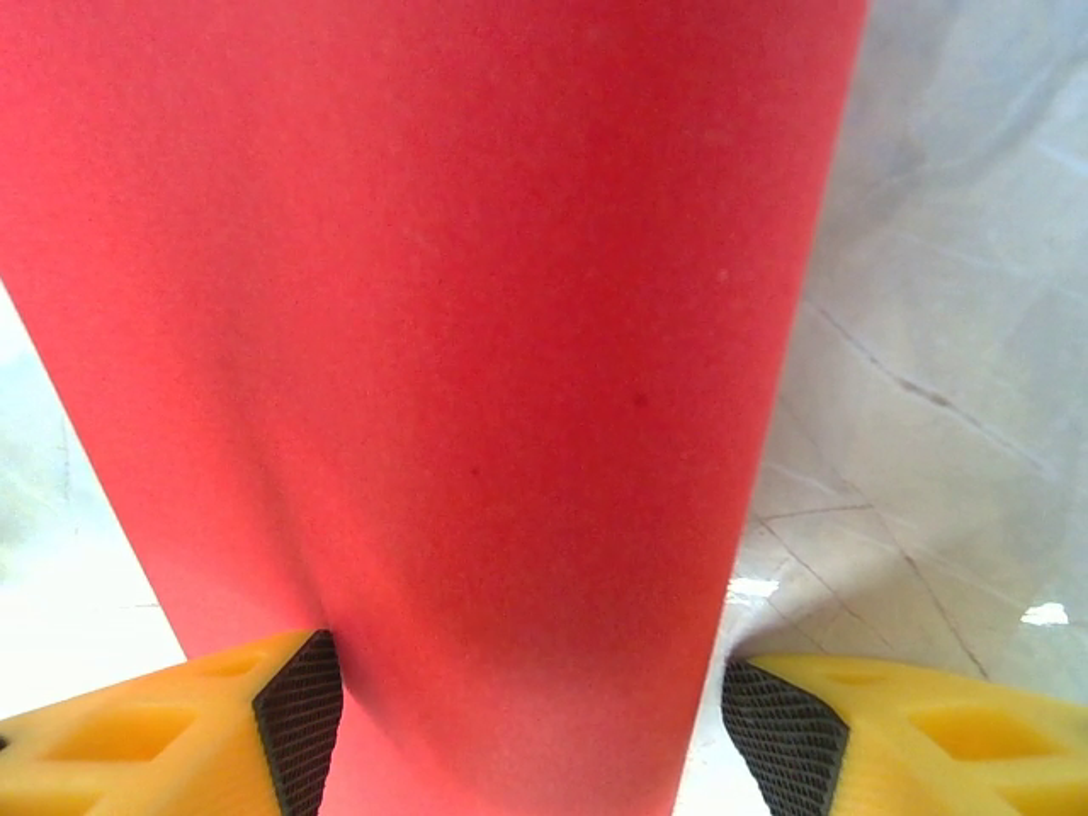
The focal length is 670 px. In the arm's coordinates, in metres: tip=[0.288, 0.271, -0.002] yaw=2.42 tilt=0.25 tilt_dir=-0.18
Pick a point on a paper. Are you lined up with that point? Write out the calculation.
Paper: pixel (459, 306)
Going straight down, the gripper lands at: (546, 662)
Error right in the picture ≈ -0.007 m
Error up in the picture ≈ 0.055 m
Picture right, in the arm's axes = (cos(yaw), sin(yaw)) = (cos(2.42), sin(2.42)) = (-0.751, 0.661)
Picture up, in the arm's axes = (-sin(yaw), cos(yaw)) = (-0.661, -0.751)
Move = error right × picture right + error up × picture up = -0.007 × (-0.751, 0.661) + 0.055 × (-0.661, -0.751) = (-0.031, -0.046) m
New position = tip + move = (0.288, 0.271) + (-0.031, -0.046) = (0.257, 0.225) m
Length of the move = √((-0.031)² + (-0.046)²) = 0.055 m
Lined up (within 0.02 m)? 0.055 ≥ 0.02, so no
